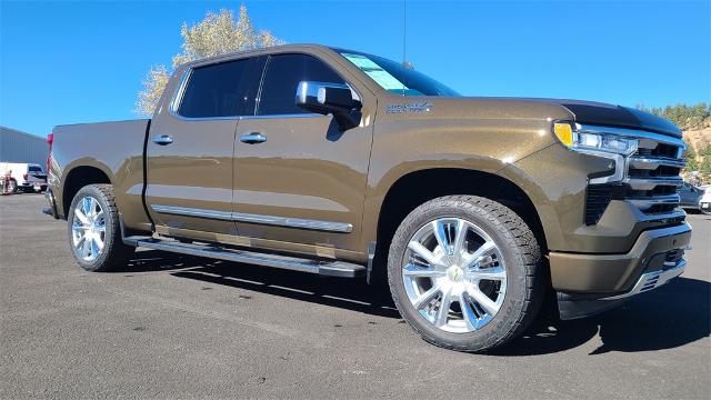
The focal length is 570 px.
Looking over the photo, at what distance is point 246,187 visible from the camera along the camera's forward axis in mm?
4457

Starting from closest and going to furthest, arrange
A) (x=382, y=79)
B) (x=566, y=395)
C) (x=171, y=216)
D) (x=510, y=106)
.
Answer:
(x=566, y=395), (x=510, y=106), (x=382, y=79), (x=171, y=216)

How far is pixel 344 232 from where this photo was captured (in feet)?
13.0

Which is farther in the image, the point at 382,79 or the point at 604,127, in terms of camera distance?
the point at 382,79

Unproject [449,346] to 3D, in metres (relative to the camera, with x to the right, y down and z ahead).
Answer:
(0.56, 0.87, 3.38)

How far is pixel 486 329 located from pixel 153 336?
6.75ft

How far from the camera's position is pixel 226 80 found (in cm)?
505

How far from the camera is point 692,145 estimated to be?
207ft

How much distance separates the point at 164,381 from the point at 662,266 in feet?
9.39

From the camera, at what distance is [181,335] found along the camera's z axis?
11.9ft

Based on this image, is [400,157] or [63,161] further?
[63,161]

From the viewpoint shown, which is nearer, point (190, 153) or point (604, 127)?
point (604, 127)

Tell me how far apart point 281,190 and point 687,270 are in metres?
4.91

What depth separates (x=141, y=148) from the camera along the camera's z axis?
17.4 feet

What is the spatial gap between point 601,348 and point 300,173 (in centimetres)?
231

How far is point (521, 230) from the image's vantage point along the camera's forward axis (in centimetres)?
324

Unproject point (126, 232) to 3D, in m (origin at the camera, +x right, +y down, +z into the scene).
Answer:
(-2.25, 0.32, 5.54)

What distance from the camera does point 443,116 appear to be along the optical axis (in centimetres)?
356

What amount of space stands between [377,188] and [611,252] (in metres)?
1.47

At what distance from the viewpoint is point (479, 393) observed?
2760 mm

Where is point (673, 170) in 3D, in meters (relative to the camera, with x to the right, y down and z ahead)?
(2.02, -0.19, 3.60)

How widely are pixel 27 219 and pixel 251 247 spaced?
9.93 meters

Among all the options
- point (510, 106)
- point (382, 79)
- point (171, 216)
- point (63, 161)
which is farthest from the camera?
point (63, 161)
